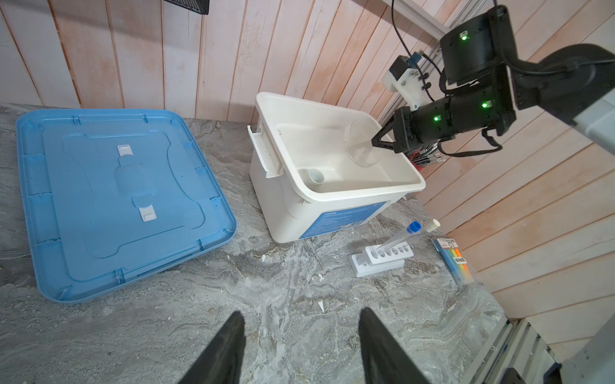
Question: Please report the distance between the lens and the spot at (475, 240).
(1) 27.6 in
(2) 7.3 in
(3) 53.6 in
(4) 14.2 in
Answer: 1

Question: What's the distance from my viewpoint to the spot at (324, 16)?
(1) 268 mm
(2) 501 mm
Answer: 2

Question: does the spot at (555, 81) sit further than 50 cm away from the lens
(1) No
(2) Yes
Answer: 1

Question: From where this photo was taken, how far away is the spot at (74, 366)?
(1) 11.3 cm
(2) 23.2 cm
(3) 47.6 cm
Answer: 2

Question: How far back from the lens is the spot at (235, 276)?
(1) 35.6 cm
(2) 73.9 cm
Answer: 1

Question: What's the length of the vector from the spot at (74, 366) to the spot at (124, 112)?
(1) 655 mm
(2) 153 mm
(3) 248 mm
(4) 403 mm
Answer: 4

